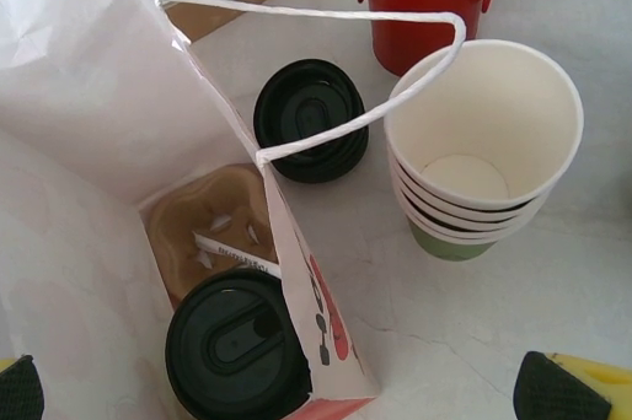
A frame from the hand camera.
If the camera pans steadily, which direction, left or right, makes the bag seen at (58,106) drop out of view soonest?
right
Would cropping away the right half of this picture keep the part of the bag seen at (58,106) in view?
yes
